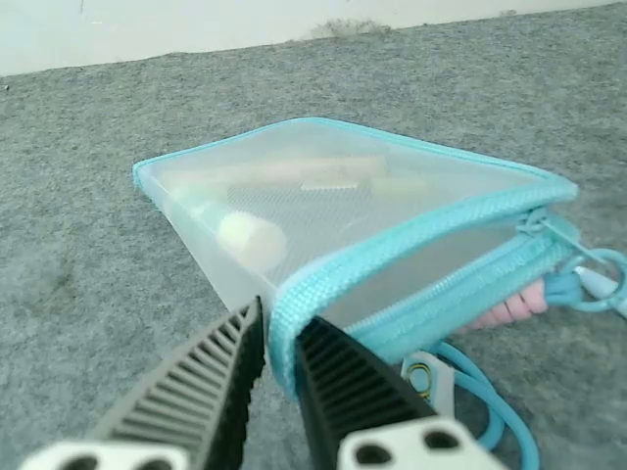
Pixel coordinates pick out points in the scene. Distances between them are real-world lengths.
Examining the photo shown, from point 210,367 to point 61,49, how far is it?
359 mm

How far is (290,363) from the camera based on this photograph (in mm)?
114

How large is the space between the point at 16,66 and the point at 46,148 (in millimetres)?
116

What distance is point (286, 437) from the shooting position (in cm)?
16.9

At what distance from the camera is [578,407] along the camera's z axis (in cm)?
17.2

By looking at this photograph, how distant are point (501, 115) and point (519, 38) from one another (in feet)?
0.327

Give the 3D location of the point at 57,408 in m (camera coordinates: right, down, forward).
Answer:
(-0.103, 0.071, 0.180)

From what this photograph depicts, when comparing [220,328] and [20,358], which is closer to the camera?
[220,328]

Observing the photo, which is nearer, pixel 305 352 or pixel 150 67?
pixel 305 352

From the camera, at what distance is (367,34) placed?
360 millimetres

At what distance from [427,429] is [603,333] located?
0.522ft

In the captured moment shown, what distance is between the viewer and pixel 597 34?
1.109ft

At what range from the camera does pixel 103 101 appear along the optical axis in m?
0.331

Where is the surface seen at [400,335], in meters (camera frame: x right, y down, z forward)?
(0.024, 0.028, 0.122)

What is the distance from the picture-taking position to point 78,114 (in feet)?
1.060

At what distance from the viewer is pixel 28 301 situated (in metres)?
0.217
